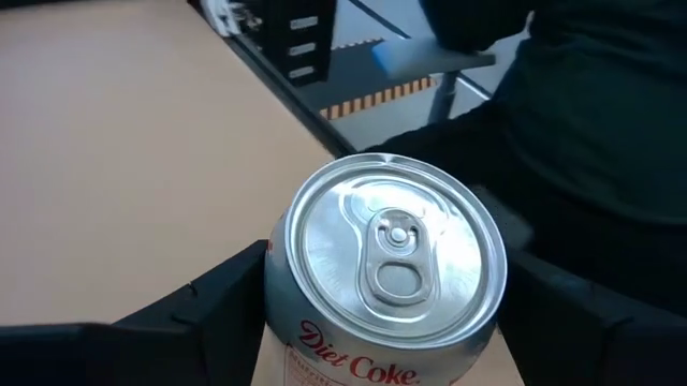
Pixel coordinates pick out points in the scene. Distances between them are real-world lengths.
- How far from the spot at (324, 315) is the spot at (457, 271)?
- About 3.2 cm.
- how about the spot at (324, 315), is it farther than 9 cm from the camera
Write 1 for yes and 0 for no.
- 0
- Is the spot at (120, 140) out past 13 cm from the camera? Write 1 for yes and 0 for no.
- 1
- Camera distance of the spot at (457, 271)?
- About 8.0 cm.
- How far away from the viewer does the spot at (156, 167) sit?
- About 22.2 cm.
- Find how much deeper the spot at (263, 366) is than the spot at (455, 316) in this image.
- About 9.0 cm.
- Are the camera and the spot at (57, 27) less than 12 cm apart? Write 1 for yes and 0 for no.
- 0
- Between the spot at (156, 167) and the spot at (263, 366), what's the distance?
- About 14.1 cm.
